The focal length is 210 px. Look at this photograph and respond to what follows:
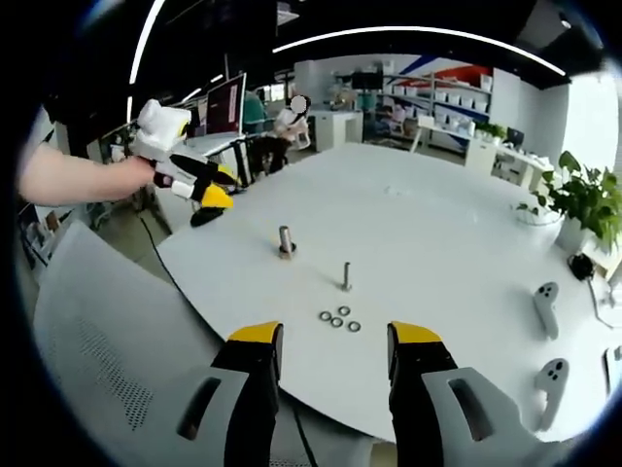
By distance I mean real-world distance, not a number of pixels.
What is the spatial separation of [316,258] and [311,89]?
6058 millimetres

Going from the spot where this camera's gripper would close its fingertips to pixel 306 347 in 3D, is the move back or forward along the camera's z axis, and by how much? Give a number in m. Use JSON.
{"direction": "forward", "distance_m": 0.127}

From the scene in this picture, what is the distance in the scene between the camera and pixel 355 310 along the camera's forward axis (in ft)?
0.99

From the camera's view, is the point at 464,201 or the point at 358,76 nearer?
the point at 464,201

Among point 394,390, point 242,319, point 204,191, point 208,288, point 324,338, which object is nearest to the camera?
point 394,390

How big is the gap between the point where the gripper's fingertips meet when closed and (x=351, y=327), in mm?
173

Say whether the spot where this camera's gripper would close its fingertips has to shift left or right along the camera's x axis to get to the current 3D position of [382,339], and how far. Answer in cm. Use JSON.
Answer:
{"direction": "right", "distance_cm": 6.8}

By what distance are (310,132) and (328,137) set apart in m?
0.45

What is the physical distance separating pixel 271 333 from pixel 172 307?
34.0cm

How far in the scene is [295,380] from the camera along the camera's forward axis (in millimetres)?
215

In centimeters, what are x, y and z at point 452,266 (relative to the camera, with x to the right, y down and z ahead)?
(25.5, 6.4, 35.9)

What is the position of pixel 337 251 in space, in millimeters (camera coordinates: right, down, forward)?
(22, 34, 413)

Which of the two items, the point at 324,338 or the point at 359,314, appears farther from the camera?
the point at 359,314

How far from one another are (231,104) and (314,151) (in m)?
3.37

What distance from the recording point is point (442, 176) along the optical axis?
0.75 meters

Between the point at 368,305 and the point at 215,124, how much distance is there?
91.7 centimetres

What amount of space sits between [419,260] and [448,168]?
72.6 centimetres

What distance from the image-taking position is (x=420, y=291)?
0.32m

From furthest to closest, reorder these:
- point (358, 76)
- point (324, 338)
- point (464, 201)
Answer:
point (358, 76), point (464, 201), point (324, 338)

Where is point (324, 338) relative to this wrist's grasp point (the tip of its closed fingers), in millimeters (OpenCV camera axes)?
(-15, 92, 139)

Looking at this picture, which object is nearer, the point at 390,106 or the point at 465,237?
the point at 465,237

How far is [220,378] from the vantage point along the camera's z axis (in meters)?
0.05

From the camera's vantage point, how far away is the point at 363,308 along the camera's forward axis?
30.4 cm

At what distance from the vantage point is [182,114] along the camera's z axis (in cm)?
18.6

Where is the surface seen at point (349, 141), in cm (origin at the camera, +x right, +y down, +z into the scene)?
(46.4, -189.4, 389.1)

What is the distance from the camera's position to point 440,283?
32.8 cm

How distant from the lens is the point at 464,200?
57.9 cm
